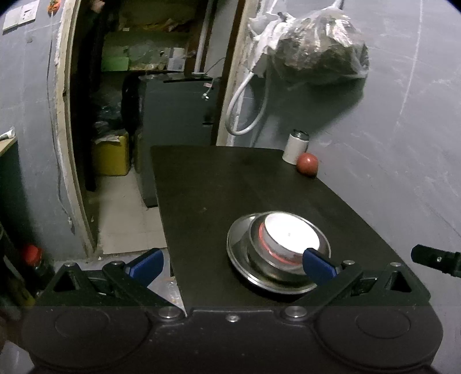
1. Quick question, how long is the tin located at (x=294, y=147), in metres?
0.118 m.
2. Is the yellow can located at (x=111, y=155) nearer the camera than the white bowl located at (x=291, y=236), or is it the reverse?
The white bowl.
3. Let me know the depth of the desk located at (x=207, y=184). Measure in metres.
0.487 m.
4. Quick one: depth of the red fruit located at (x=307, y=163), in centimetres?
61.8 cm.
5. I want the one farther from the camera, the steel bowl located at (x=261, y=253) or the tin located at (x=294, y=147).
The tin.
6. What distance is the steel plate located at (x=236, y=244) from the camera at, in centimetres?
31.4 cm.
